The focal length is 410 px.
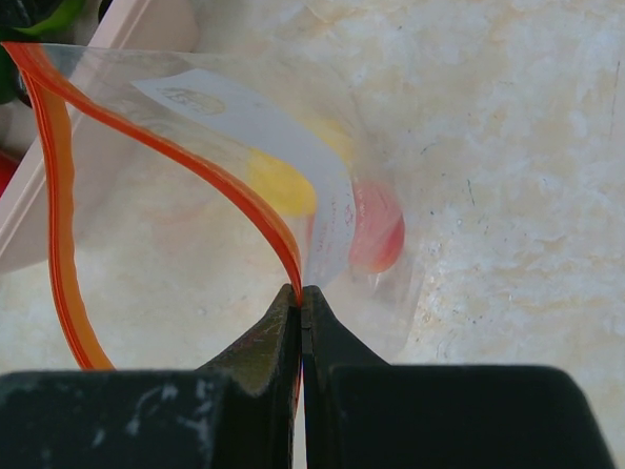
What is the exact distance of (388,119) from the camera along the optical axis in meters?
0.367

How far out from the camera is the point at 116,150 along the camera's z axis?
35.8 cm

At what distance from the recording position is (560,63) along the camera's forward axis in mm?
356

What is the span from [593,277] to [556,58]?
19.8 centimetres

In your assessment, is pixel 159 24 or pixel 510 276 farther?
pixel 510 276

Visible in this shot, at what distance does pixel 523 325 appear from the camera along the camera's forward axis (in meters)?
0.376

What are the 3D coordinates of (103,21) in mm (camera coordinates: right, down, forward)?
(-118, -120, 229)

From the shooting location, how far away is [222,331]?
0.391 m

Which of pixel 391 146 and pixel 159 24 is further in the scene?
pixel 391 146

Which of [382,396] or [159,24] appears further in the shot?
[159,24]

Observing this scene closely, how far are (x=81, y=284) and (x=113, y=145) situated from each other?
14.3 cm

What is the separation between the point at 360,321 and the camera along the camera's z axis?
1.258 feet

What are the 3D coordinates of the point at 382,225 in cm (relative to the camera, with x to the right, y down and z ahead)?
(6.2, -0.8, 36.5)

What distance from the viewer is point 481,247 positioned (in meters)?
0.372

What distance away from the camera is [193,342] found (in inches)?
15.51

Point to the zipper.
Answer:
(59, 199)

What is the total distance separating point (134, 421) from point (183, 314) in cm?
38.2

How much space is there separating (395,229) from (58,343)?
0.344 meters

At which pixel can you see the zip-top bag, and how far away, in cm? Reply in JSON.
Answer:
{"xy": [187, 251], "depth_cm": 38.7}
